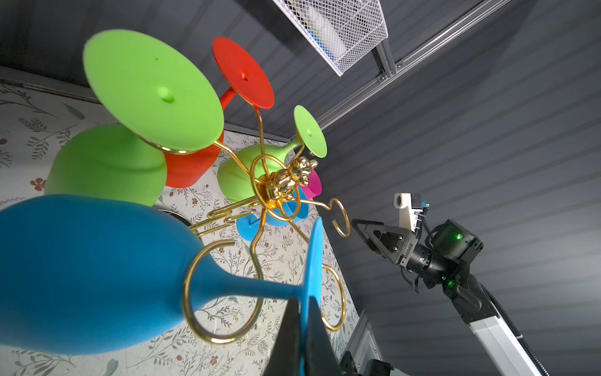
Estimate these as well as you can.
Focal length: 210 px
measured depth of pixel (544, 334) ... 590 millimeters.
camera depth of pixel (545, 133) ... 570 millimeters.
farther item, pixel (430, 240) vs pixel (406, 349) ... Pixel (406, 349).
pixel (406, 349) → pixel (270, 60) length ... 1002 millimeters.
